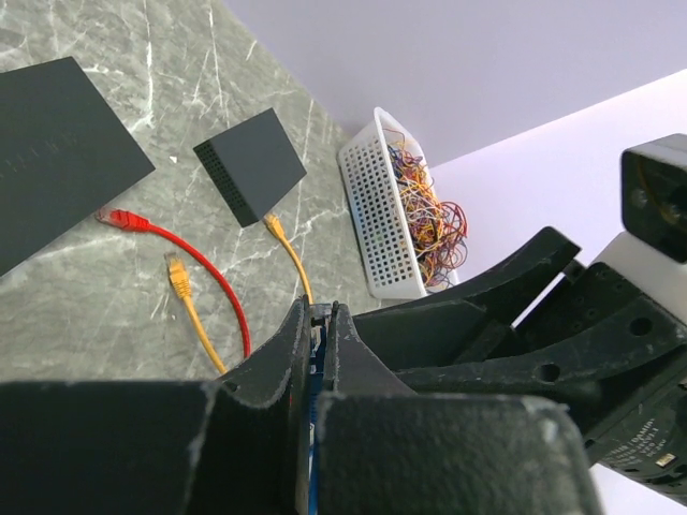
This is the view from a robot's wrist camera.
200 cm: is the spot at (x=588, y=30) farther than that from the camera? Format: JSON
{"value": false}
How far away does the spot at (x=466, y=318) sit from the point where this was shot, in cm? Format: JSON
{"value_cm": 19.4}
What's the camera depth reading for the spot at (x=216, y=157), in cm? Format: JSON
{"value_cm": 43.5}
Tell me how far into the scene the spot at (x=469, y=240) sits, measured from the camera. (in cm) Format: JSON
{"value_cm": 89.7}
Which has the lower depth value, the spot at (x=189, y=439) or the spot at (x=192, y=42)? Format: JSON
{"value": "spot at (x=189, y=439)"}
